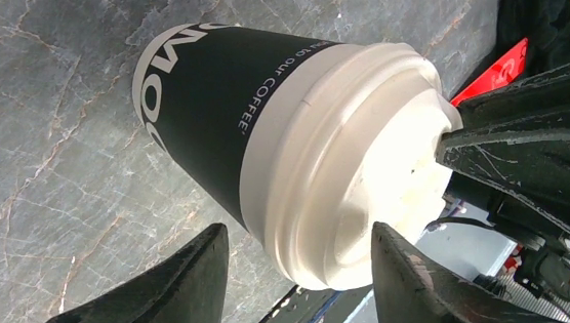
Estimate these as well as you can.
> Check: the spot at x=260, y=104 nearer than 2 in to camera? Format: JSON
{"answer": false}
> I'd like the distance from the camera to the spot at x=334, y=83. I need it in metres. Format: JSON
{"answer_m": 0.123}
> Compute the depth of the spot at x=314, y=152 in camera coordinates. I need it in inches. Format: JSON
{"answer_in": 4.7}
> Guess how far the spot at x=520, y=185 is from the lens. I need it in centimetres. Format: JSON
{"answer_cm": 14.1}
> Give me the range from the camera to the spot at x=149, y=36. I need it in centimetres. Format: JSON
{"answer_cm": 20.1}
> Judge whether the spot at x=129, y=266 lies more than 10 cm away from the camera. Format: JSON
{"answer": true}
